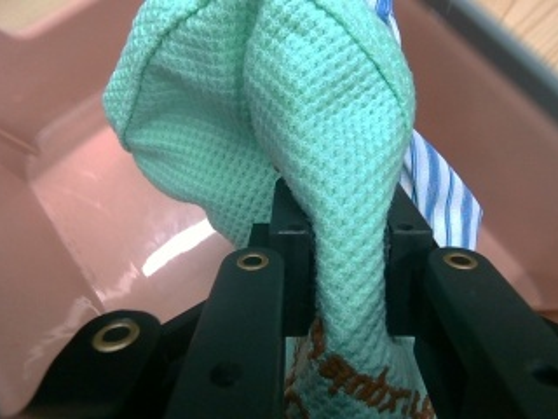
distance camera to pixel <361, 74> (cm) = 8
pixel <316, 61> range from camera (cm) = 8
Euclidean distance pixel <452, 144> to pixel <316, 61> (cm) = 12
pixel <6, 302> camera range (cm) = 15
pixel <6, 302> to pixel <361, 74> straight line (cm) = 15
pixel <377, 100> / pixel <513, 240> distance (cm) = 13
deeper object, pixel <452, 144> vs pixel <377, 100> = pixel <452, 144>
